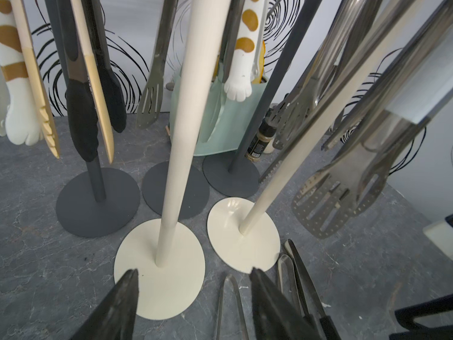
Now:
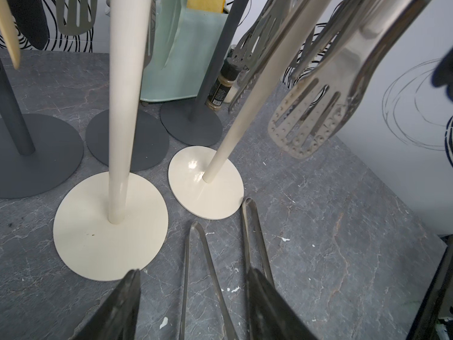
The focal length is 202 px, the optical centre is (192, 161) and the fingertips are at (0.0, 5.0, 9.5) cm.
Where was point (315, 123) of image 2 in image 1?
[331, 210]
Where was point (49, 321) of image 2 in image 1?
out of view
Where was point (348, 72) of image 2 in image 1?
[354, 175]
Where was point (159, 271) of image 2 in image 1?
[195, 318]
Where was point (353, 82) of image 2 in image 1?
[360, 182]
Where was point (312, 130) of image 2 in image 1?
[328, 216]
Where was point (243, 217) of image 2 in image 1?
[279, 274]
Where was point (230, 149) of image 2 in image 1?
[267, 204]
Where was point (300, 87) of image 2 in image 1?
[317, 177]
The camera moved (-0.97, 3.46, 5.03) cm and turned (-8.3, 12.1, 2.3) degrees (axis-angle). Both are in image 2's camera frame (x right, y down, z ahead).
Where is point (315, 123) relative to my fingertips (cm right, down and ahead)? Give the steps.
Match in image 1: (331, 210)
Lens distortion: small, but non-square pixels can throw off triangulation
Estimated depth ~ 14.8 cm
Right of the camera = (x - centre x) * depth / focal length = (315 - 192) * 14.8 / 202 = 9.0 cm
Down from the camera = (y - centre y) * depth / focal length = (123 - 161) * 14.8 / 202 = -2.8 cm
From the fingertips = (right, down, depth) - fingertips = (9.0, -2.8, 14.8) - (0.0, 5.0, 9.5) = (9.0, -7.8, 5.3) cm
If I closed now, would that point be between the fingertips? no
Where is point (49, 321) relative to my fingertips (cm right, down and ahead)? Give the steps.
Match in image 1: out of view, so can't triangulate
Estimated depth ~ 19.6 cm
Right of the camera ~ -14.0 cm
Down from the camera ~ 14.5 cm
From the fingertips = (right, down, depth) - fingertips = (-14.0, 14.5, 19.6) - (0.0, 5.0, 9.5) = (-14.0, 9.5, 10.1) cm
If I closed now, would that point be between the fingertips? no
